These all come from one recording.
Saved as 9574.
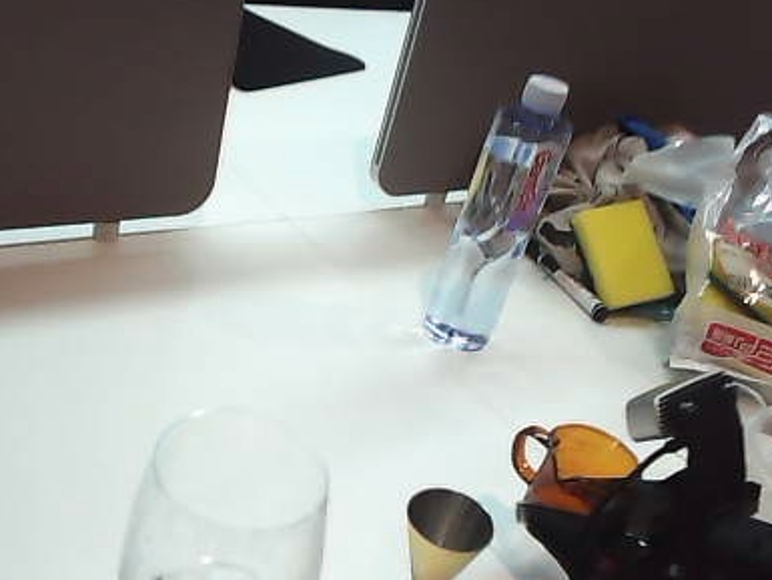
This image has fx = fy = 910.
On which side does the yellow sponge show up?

right

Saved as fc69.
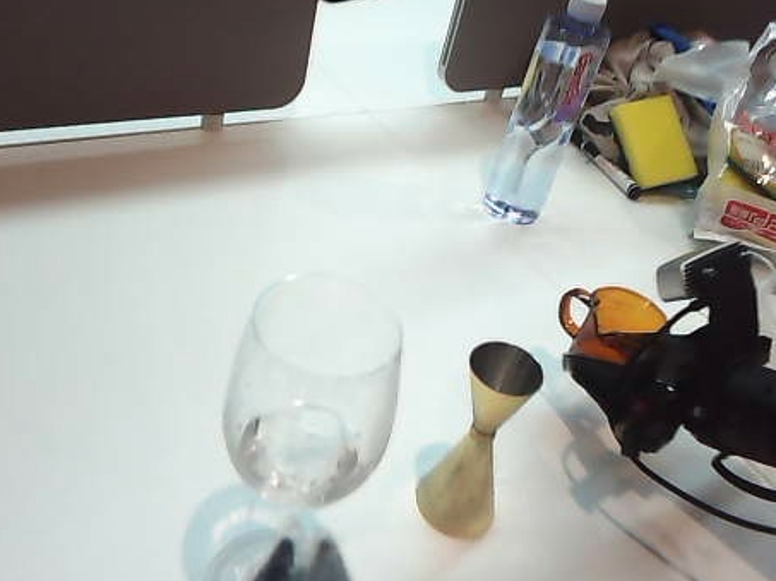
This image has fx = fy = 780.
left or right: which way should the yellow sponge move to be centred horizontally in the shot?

left

